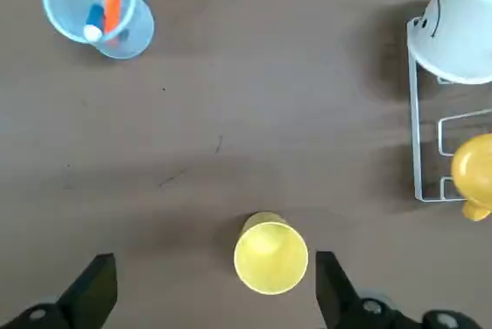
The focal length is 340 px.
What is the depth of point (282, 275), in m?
0.365
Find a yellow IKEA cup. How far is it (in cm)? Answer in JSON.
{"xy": [270, 254], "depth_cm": 39.6}
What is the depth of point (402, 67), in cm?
42.0
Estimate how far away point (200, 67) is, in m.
0.422
